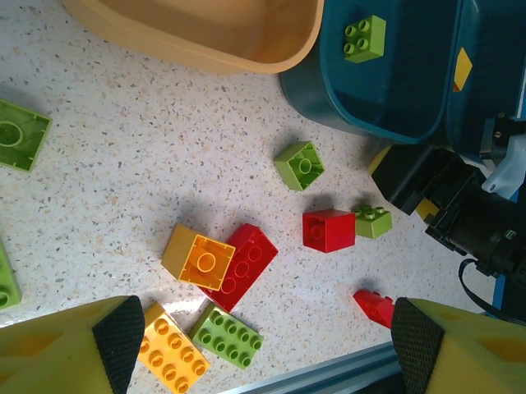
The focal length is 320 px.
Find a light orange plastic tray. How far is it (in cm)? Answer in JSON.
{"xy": [216, 36], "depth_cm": 23.7}
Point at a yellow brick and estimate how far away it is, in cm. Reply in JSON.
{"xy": [167, 352], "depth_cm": 22.4}
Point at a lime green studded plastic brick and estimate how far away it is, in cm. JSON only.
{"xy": [218, 332], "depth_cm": 25.7}
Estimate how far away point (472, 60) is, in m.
0.435
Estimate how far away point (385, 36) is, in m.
0.340
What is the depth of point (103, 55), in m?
0.201
